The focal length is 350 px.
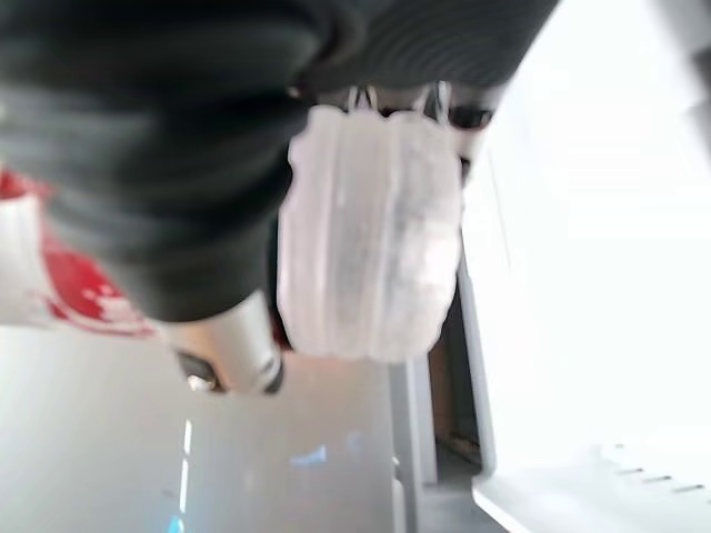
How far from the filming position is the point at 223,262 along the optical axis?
6.9 cm

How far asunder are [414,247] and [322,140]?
0.128ft

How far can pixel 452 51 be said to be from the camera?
0.230 feet

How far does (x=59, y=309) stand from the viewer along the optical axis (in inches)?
4.34

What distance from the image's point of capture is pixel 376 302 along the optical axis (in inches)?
3.96

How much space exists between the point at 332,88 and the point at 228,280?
45mm

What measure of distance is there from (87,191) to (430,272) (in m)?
0.080

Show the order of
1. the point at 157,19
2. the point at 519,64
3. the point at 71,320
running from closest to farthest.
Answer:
the point at 157,19
the point at 519,64
the point at 71,320

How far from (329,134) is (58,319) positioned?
0.103 m

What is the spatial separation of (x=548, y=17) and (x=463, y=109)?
0.154 ft

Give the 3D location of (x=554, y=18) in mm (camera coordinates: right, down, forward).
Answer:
(187, -232, 306)

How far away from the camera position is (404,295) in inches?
3.97

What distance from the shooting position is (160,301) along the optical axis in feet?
0.238

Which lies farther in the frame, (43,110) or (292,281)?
(292,281)

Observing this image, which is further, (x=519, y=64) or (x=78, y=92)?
(x=519, y=64)

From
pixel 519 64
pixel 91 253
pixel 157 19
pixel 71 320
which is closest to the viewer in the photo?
pixel 157 19

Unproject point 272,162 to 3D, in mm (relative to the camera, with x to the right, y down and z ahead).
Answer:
(-12, -22, 63)

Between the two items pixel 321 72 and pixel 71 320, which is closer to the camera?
pixel 321 72

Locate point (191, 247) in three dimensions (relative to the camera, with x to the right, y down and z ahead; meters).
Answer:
(-0.027, -0.007, 0.064)

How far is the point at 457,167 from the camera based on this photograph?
0.343 ft

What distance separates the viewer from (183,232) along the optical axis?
0.202 feet

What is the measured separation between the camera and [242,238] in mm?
67

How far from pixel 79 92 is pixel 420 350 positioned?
0.100 meters
